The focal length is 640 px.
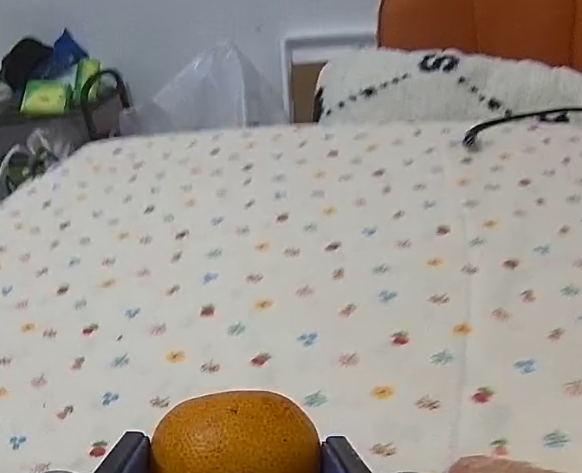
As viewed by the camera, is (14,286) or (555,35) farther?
(555,35)

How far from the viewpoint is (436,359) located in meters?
0.244

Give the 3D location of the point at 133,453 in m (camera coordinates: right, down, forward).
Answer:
(-0.030, 0.041, 0.116)

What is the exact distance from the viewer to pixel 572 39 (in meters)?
0.748

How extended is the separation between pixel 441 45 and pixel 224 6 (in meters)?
1.043

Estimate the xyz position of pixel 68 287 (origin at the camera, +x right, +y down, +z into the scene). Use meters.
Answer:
(-0.118, 0.026, 0.330)

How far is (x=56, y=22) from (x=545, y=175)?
1808mm

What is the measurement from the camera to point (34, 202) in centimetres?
43.9

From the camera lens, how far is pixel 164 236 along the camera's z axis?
362 mm

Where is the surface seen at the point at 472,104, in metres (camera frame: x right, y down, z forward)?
(0.207, -0.152, 0.707)

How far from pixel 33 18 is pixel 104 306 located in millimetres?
1835

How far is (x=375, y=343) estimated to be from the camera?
0.257 m

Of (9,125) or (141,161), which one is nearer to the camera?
(141,161)

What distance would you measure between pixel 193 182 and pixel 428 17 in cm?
50.3

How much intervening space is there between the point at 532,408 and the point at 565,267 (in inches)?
3.72

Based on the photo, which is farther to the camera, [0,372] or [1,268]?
[1,268]

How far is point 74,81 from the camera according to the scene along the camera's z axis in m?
1.757

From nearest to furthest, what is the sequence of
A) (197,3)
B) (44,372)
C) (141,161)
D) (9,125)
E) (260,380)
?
(260,380) → (44,372) → (141,161) → (197,3) → (9,125)

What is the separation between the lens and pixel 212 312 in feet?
0.960

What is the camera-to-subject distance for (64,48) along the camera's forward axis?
5.824 feet

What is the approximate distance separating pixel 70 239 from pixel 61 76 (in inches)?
62.09

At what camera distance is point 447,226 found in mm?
329

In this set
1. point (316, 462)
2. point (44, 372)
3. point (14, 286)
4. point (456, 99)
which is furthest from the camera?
point (456, 99)
